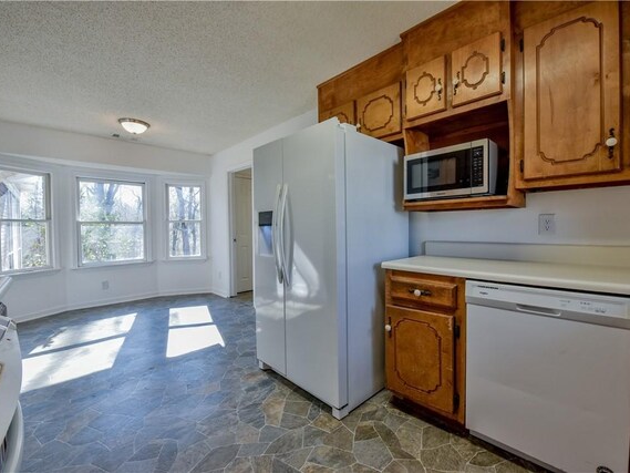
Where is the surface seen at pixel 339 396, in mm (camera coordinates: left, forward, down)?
(-153, 1763, 970)

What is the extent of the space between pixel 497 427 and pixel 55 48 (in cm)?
369

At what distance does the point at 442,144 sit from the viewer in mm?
2146

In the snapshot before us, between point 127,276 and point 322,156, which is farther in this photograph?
point 127,276

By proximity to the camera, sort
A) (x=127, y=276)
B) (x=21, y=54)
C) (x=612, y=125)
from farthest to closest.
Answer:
(x=127, y=276)
(x=21, y=54)
(x=612, y=125)

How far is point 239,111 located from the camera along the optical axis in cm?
336

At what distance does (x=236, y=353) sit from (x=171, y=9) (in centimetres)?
267

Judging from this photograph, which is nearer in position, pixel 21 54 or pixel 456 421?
pixel 456 421

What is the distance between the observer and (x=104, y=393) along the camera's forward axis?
2.17 metres

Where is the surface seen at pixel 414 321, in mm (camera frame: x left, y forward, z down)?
(-598, 1705, 509)

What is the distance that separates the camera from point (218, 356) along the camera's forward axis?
9.01 feet

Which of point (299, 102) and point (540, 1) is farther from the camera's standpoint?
point (299, 102)

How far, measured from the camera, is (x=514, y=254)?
182cm

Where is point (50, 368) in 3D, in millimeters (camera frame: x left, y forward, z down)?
(2213, 2557, 1108)

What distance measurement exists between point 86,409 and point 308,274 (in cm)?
171

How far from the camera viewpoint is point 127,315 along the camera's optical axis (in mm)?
4093

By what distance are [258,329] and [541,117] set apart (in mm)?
2349

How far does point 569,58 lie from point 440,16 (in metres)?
0.81

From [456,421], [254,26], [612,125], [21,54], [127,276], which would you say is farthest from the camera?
[127,276]

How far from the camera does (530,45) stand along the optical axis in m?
1.49

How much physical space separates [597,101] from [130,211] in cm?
564

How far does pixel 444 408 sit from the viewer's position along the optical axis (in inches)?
62.6

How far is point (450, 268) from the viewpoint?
5.17 ft
